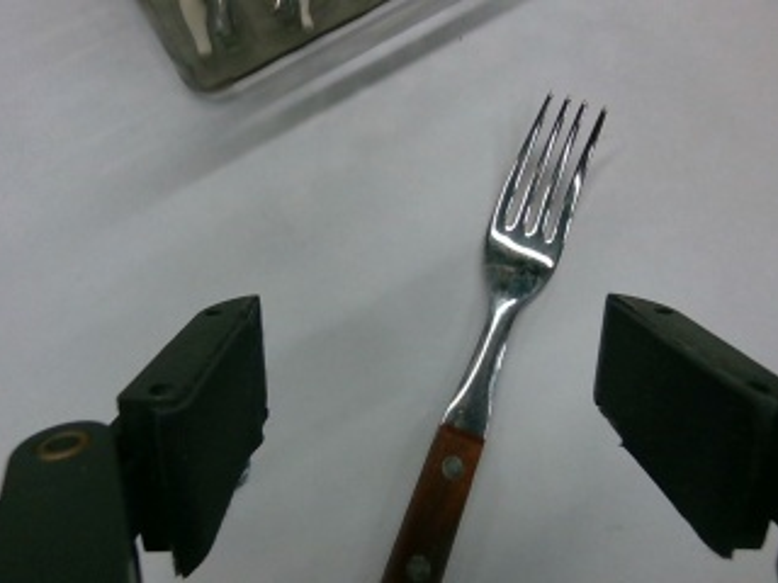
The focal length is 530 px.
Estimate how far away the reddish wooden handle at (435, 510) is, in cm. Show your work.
Actual span ≈ 1.3 cm
Edge pixels: (412, 502), (458, 519)
Span in pixels = √((458 − 412)² + (519 − 502)²) = 49 px
Distance from the camera = focal length × actual span ÷ span in pixels = 530 × 1.3 ÷ 49 = 14.1 cm
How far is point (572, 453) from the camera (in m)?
0.151
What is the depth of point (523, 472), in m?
0.150
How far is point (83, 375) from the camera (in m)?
0.158
